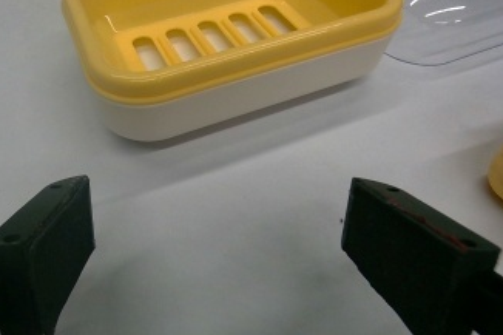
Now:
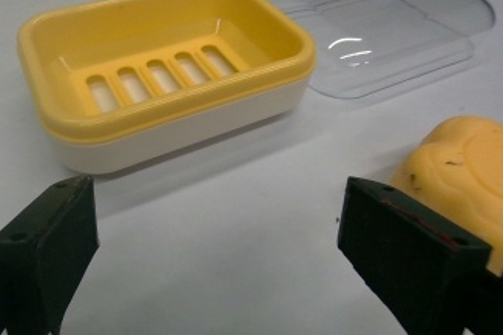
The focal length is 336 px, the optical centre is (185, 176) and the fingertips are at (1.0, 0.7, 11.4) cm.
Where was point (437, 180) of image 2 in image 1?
out of view
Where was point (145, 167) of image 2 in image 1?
[196, 136]
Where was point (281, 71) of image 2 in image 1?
[357, 28]
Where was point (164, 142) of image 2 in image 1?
[220, 107]
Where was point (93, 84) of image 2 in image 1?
[139, 47]
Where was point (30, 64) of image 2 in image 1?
[76, 19]
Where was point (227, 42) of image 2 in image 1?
[287, 2]
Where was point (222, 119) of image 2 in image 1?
[287, 82]
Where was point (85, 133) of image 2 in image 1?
[134, 91]
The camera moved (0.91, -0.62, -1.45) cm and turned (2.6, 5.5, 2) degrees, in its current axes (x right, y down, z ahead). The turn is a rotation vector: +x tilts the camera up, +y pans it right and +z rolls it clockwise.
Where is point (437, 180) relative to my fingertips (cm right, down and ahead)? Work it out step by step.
Same point in image 1: out of view, so can't triangulate
Estimated depth ~ 11.7 cm
Right of the camera = (x - centre x) * depth / focal length = (437 - 185) * 11.7 / 336 = 8.8 cm
Down from the camera = (y - centre y) * depth / focal length = (180 - 176) * 11.7 / 336 = 0.1 cm
Offset = (right, down, depth) - fingertips = (8.8, 0.1, 11.7) - (1.0, 0.7, 11.4) = (7.8, -0.6, 0.3) cm
If I closed now, would that point be between the fingertips? no
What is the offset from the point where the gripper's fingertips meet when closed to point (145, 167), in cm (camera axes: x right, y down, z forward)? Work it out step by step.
Same point in image 1: (196, 136)
Lens distortion: small
Corrected for the turn = (196, 136) rotated by (-2.6, -5.5, -2) degrees = (163, 152)
Shift in x = 163 - 145 = 18 px
Pixels from centre = 163 - 185 = -22 px
Depth = (focal length * move right - pixels from centre * move ahead) / shift = (336 * 0.91 - (-22) * (-1.45)) / 18 = (305.76 - 31.9) / 18 = 273.86 / 18 = 15.2 cm
Right of the camera = (x - centre x) * depth / focal length = (145 - 185) * 15.2 / 336 = -1.8 cm
Down from the camera = (y - centre y) * depth / focal length = (167 - 176) * 15.2 / 336 = -0.4 cm
Offset = (right, down, depth) - fingertips = (-1.8, -0.4, 15.2) - (1.0, 0.7, 11.4) = (-2.8, -1.1, 3.8) cm
If I closed now, would that point be between the fingertips? no
